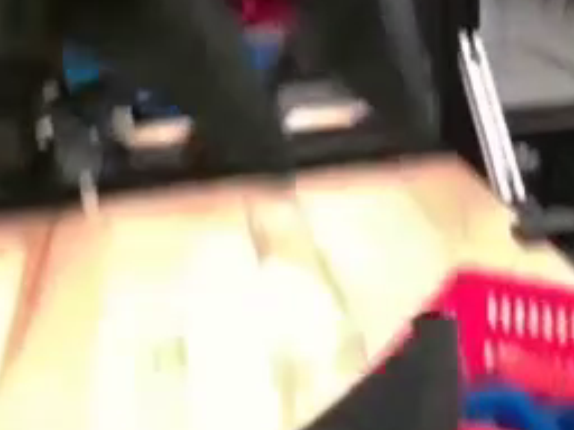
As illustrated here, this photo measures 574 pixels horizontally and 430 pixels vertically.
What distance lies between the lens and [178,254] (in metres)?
0.530

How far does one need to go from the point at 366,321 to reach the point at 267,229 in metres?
0.149

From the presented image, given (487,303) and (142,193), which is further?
(142,193)

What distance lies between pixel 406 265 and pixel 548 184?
0.269 meters

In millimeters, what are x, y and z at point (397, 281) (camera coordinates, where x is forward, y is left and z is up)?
(459, -71, -42)

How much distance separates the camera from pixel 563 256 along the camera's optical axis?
46.7 centimetres

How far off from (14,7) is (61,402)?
0.824 ft

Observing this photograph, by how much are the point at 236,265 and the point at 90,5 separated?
0.334 m

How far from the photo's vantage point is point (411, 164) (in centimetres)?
64.3

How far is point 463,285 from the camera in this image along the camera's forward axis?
13.53 inches

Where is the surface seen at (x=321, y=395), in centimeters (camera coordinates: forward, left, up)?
(36.5, -1.8, -9.0)

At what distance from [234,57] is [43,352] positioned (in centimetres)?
31.0

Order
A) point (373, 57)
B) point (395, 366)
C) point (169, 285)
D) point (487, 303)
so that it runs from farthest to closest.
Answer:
point (169, 285)
point (487, 303)
point (373, 57)
point (395, 366)

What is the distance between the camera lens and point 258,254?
0.517 meters

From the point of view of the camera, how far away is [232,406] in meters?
0.369

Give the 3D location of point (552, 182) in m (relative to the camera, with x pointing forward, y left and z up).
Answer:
(0.673, -0.257, 0.032)

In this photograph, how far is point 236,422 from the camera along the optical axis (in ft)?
1.172

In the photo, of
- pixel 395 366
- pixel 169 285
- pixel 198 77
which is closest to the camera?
pixel 395 366

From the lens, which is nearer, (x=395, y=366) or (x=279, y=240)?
(x=395, y=366)

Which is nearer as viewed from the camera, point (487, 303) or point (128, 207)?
point (487, 303)

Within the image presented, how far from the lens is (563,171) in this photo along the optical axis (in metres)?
0.671

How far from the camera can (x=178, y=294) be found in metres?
0.477

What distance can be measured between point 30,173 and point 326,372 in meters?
0.351
